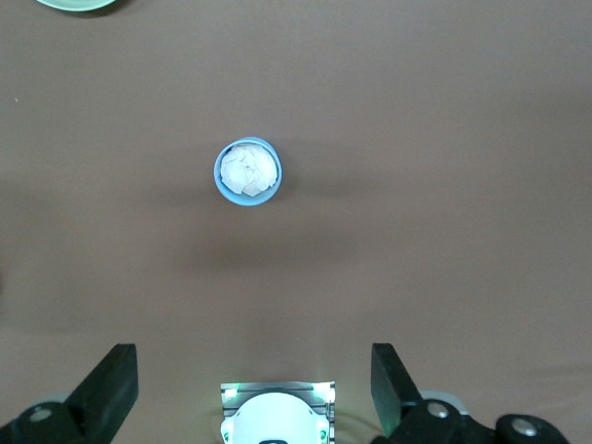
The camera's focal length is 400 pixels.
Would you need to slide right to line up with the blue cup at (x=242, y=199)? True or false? false
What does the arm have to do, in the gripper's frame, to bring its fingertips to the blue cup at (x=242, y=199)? 3.7 cm left, then 3.6 cm up, then 32.5 cm forward
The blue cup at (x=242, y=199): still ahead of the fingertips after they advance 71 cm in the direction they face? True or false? false
